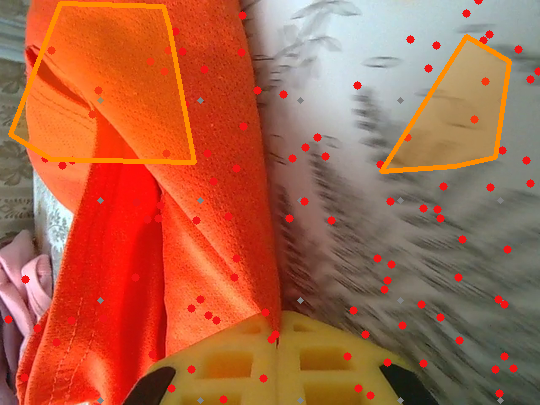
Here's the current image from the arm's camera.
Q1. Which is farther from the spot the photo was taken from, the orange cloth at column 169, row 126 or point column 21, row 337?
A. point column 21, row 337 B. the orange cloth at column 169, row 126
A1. A.

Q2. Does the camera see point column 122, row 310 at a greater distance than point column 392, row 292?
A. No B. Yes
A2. B.

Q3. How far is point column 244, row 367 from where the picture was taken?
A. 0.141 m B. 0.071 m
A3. B.

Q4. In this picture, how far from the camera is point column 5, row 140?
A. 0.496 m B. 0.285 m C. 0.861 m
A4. A.

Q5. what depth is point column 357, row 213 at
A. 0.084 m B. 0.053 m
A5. A.

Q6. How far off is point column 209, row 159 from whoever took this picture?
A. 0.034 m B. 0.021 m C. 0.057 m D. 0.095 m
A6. D.

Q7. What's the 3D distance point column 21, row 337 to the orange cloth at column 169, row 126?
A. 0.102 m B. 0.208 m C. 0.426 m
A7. C.

